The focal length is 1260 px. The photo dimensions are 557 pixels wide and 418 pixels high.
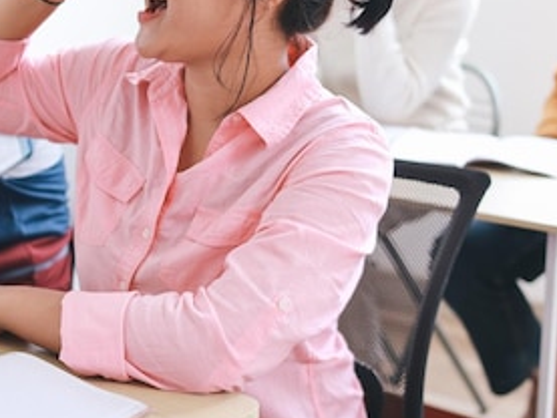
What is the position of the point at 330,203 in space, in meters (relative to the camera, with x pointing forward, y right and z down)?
(1.30, 0.05, -0.01)

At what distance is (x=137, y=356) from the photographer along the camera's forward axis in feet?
4.02

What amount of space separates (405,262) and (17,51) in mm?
572

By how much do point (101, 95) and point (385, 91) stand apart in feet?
4.24

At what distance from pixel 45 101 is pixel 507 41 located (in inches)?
83.3

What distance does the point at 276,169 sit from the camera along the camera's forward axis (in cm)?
137

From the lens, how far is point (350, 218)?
4.27 feet

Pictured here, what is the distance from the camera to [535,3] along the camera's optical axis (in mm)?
3432

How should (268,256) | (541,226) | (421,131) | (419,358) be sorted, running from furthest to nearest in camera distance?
1. (421,131)
2. (541,226)
3. (419,358)
4. (268,256)

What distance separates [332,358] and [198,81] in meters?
0.36

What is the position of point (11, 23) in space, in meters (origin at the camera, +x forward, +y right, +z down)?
(1.57, -0.34, -0.24)

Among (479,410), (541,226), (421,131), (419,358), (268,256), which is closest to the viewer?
(268,256)

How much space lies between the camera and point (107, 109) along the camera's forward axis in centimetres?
154

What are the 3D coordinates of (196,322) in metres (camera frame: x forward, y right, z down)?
(1.21, -0.08, 0.11)

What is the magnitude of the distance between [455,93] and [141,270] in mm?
1647

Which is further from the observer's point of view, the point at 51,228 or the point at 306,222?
the point at 51,228

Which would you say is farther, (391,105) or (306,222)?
(391,105)

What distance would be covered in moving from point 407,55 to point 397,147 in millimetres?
519

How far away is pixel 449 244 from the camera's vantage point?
5.11 feet

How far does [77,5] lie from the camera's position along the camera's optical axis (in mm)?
3389

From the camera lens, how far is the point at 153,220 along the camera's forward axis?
1.42 meters

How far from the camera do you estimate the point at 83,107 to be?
5.30 feet

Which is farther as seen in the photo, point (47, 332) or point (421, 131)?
point (421, 131)
